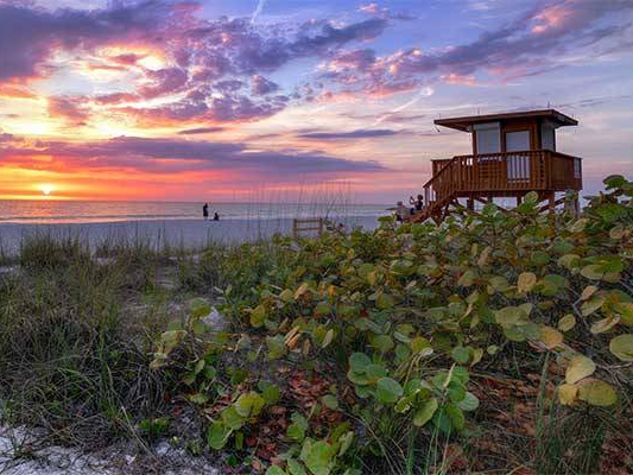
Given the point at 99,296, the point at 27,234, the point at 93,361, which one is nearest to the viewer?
the point at 93,361

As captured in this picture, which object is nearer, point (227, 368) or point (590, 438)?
point (590, 438)

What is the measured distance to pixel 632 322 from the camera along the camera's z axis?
1.73 metres

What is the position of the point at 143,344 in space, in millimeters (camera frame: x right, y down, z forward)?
(-1169, 728, 3288)

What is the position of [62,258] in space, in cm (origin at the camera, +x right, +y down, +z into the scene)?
(-351, 29, 655)

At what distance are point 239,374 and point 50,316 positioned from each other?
5.62ft

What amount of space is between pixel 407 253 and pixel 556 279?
111 cm

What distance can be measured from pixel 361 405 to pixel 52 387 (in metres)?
1.81

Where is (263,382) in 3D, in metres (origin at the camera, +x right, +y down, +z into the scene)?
(-0.27, 0.71, 2.49)

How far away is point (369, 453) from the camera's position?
243 centimetres

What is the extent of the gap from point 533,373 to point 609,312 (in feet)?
3.60

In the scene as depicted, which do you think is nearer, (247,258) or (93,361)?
(93,361)

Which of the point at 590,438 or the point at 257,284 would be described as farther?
the point at 257,284

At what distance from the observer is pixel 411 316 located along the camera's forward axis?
10.6 ft

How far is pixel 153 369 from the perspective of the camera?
2998 mm

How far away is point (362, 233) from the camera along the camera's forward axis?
4.55 metres

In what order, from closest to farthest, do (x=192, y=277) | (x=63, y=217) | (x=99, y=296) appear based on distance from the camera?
(x=99, y=296) → (x=192, y=277) → (x=63, y=217)

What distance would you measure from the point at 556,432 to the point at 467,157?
13003 mm

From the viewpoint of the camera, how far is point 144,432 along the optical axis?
8.67 feet

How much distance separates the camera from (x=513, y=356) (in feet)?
9.31

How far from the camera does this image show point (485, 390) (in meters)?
2.73

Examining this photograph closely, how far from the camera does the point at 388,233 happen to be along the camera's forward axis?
4220 mm

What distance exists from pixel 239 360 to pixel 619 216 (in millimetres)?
2190
